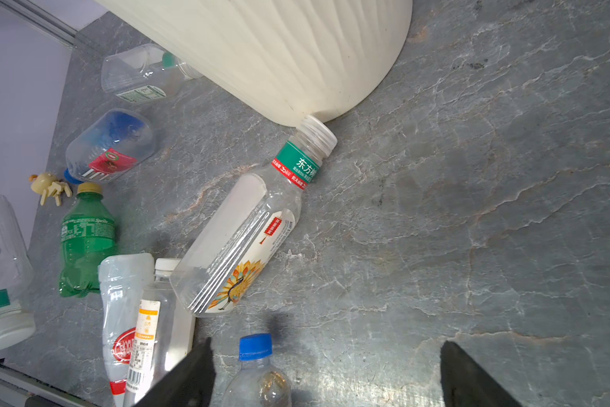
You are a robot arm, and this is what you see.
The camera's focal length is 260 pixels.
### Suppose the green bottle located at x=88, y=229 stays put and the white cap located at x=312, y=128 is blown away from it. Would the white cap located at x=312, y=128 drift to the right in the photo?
yes

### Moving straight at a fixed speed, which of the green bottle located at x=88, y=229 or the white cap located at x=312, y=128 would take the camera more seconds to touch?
the green bottle

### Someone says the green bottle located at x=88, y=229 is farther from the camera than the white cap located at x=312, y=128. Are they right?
yes

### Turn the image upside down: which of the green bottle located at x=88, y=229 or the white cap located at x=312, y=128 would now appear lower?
the white cap

